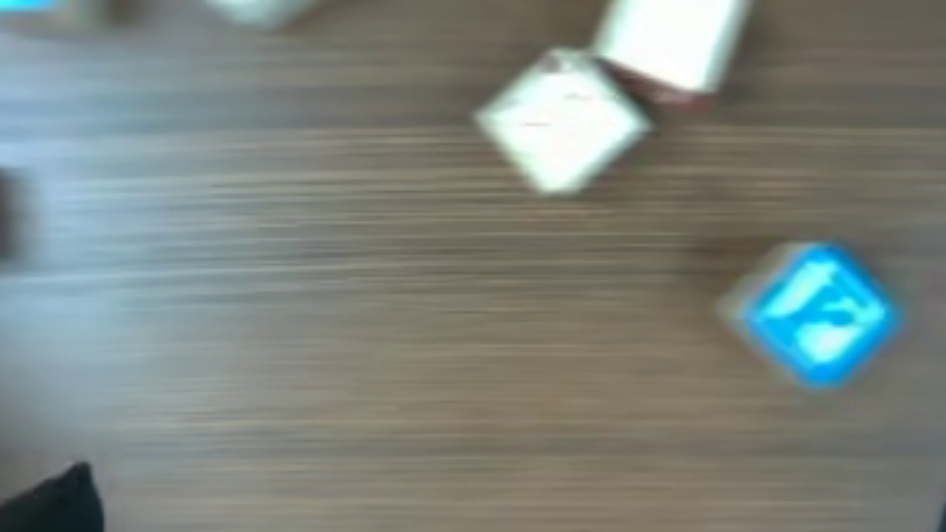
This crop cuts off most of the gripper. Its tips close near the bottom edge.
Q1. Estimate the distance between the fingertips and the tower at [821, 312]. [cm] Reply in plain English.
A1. It's 17.3 cm.

